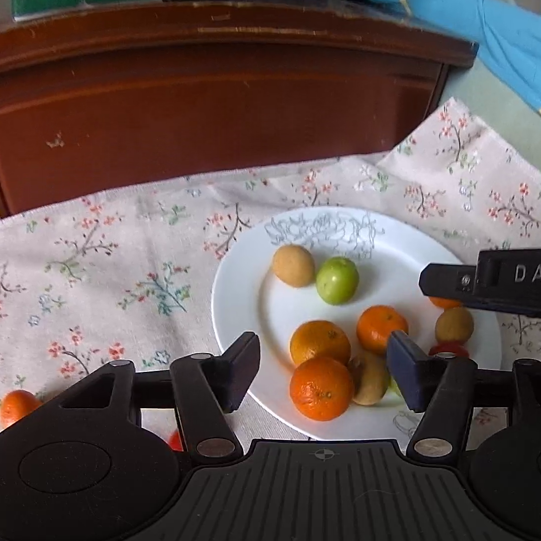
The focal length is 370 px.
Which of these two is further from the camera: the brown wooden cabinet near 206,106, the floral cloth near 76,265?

the brown wooden cabinet

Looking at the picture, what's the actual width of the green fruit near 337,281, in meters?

0.029 meters

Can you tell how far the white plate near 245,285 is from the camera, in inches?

9.5 inches

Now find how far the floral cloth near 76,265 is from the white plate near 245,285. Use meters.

0.132 meters

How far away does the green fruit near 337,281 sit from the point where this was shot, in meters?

0.239 meters

